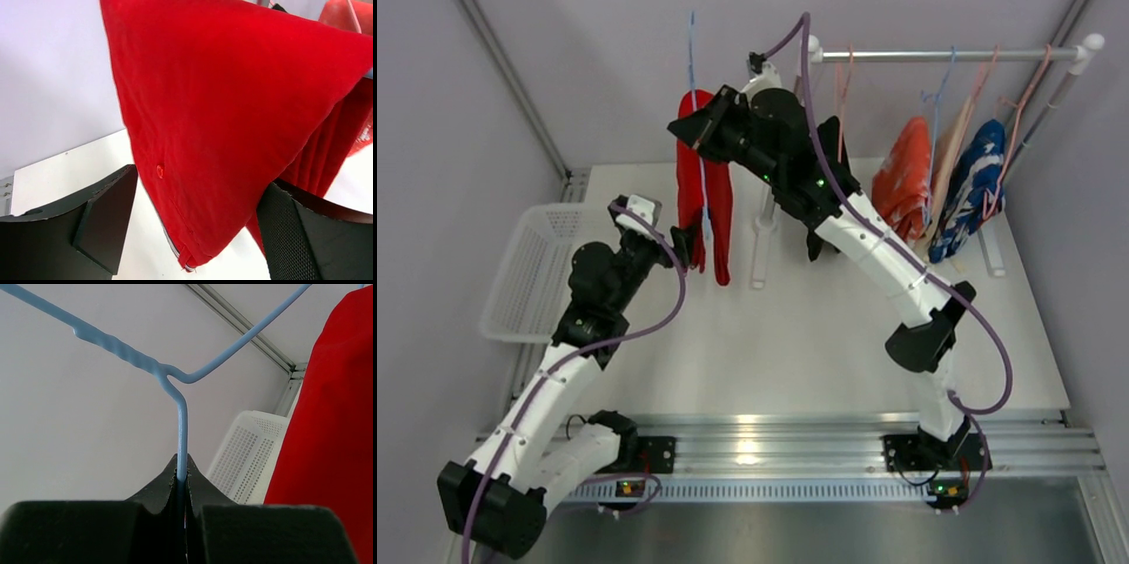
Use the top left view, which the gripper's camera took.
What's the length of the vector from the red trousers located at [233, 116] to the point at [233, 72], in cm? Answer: Straight line: 2.1 cm.
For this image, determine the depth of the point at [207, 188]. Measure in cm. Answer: I'd say 13.2 cm.
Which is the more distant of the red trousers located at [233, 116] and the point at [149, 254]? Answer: It would be the point at [149, 254].
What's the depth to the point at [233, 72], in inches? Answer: Roughly 4.2 in from the viewpoint.
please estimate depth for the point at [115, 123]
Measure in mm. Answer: Its depth is about 627 mm.
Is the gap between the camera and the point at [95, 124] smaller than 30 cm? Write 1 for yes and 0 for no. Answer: 0
